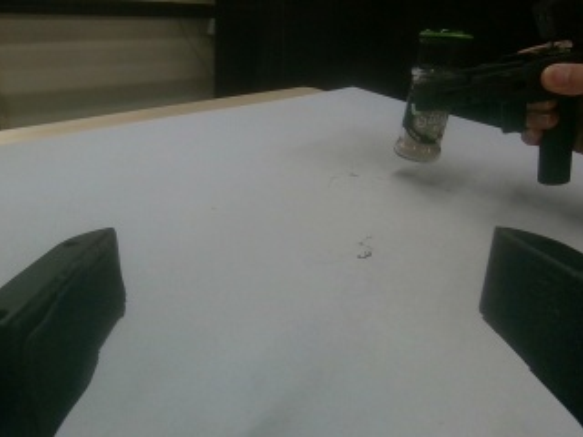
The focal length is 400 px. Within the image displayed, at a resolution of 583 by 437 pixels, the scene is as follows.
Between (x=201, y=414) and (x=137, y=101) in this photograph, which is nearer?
(x=201, y=414)

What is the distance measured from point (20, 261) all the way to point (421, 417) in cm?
22.5

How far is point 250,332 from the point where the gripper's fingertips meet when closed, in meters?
0.10

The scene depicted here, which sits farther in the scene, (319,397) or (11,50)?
(11,50)

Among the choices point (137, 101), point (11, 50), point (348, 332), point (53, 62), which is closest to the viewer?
point (348, 332)

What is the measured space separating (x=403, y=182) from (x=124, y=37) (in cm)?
148.9

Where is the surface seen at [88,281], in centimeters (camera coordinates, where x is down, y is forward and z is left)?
(1.2, 7.5, 4.0)

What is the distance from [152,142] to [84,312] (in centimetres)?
34.3

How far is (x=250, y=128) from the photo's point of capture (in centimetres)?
46.4

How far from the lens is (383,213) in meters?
0.32

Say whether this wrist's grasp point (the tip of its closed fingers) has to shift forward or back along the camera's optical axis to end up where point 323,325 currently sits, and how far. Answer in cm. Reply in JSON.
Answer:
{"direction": "forward", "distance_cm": 9.4}

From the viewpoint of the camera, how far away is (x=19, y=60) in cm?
123.4

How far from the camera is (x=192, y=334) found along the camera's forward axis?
19.0 centimetres

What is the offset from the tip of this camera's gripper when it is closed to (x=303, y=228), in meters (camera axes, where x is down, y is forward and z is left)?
(0.000, 0.174, -0.007)

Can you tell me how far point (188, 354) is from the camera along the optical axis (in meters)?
0.18

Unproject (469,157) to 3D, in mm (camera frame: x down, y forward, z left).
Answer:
(-70, 466, -202)

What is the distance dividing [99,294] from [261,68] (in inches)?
58.82

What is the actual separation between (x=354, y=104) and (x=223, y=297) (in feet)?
1.56

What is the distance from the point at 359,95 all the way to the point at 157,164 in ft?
1.42

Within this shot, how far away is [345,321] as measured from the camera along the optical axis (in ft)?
0.70

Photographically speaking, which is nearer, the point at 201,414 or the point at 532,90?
the point at 201,414

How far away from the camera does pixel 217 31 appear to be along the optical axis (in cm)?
172.3

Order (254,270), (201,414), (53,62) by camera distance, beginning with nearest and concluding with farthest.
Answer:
1. (201,414)
2. (254,270)
3. (53,62)

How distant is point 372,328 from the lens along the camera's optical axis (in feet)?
0.69

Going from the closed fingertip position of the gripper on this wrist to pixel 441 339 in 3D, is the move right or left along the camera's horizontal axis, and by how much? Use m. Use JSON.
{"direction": "right", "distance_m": 0.077}

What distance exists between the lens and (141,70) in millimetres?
1597

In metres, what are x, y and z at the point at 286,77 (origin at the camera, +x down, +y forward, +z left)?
(-0.467, 1.309, 0.017)
